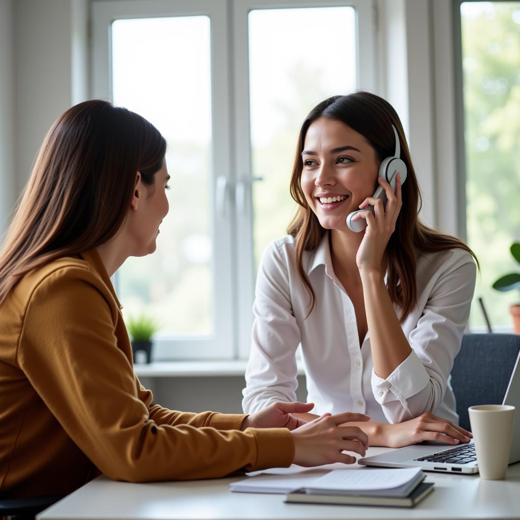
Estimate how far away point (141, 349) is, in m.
2.820
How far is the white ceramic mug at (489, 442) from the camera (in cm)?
104.5
